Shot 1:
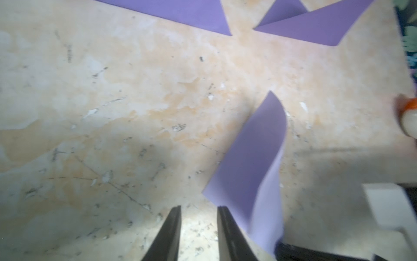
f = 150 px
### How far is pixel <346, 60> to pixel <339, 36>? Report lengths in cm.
about 7.2cm

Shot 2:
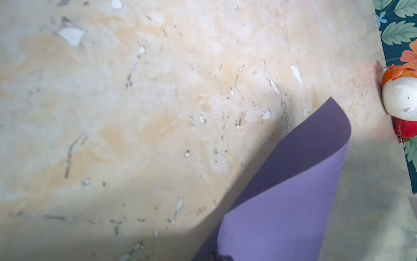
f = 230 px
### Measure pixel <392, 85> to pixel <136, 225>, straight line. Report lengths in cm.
about 45.5cm

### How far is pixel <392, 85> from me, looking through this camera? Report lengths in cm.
about 36.5cm

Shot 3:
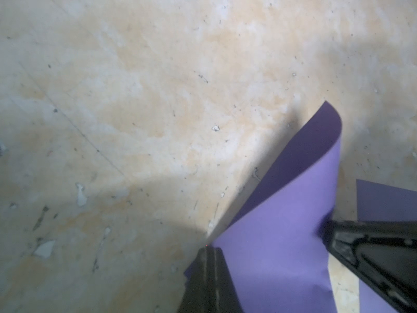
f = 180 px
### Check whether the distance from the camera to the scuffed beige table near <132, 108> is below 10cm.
yes

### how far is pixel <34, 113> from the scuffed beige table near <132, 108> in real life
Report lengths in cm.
about 3.7cm

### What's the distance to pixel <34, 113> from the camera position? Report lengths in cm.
about 7.3cm

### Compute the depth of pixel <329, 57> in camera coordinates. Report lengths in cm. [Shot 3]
about 12.7cm

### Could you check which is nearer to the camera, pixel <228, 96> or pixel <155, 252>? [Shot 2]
pixel <155, 252>

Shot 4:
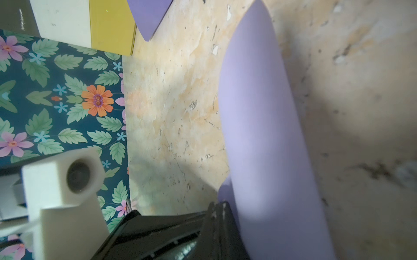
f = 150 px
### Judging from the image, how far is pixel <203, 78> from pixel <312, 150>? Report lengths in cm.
about 9.9cm

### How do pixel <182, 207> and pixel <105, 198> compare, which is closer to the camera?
pixel <182, 207>

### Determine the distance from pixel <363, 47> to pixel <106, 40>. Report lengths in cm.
about 41.3cm

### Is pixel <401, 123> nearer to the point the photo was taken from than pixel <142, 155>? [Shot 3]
no

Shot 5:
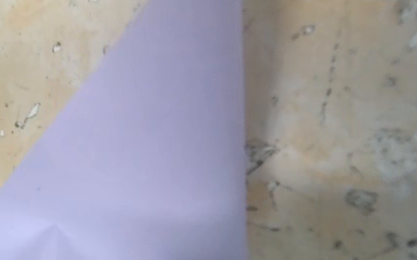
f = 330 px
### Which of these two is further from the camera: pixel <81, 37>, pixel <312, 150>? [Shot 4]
pixel <81, 37>

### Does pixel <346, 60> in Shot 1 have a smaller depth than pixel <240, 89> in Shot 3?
no

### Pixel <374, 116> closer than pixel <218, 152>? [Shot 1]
no

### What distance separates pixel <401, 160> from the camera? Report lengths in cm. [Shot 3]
about 14.0cm

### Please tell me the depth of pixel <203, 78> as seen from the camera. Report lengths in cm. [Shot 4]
about 13.1cm

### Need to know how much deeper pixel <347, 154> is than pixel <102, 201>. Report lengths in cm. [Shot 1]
about 13.1cm

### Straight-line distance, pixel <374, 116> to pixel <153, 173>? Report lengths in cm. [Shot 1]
about 45.4cm

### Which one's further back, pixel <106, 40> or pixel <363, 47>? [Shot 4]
pixel <106, 40>

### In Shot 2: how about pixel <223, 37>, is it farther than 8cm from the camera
yes

